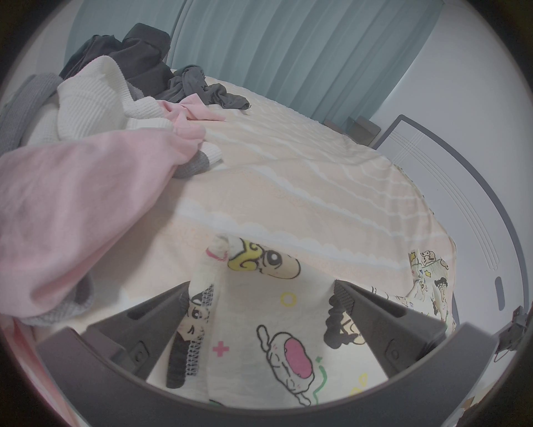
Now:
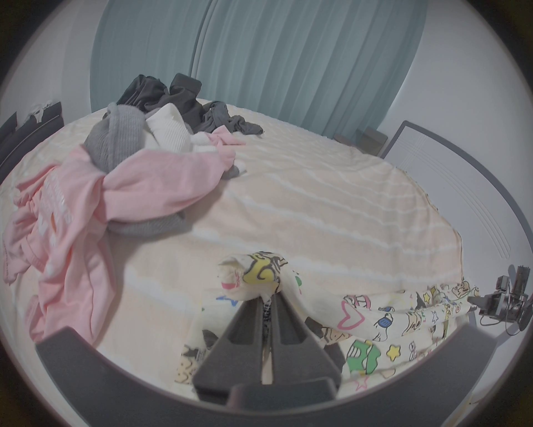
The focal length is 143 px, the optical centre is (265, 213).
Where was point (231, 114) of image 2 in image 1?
[208, 83]
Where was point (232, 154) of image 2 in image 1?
[199, 134]
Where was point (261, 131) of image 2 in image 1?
[246, 105]
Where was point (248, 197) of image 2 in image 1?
[223, 215]
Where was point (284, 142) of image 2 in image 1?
[275, 122]
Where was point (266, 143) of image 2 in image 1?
[253, 121]
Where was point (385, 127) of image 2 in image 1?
[378, 119]
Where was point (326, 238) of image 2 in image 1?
[344, 276]
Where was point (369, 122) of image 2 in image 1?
[362, 111]
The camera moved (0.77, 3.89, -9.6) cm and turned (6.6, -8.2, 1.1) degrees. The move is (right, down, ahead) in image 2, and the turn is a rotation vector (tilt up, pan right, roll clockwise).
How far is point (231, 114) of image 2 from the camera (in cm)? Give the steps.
In image 1: (208, 83)
Lens distortion: too large to triangulate
Estimated depth: about 60.3 cm
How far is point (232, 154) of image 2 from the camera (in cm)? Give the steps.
In image 1: (199, 134)
Lens distortion: too large to triangulate
Estimated depth: about 25.8 cm
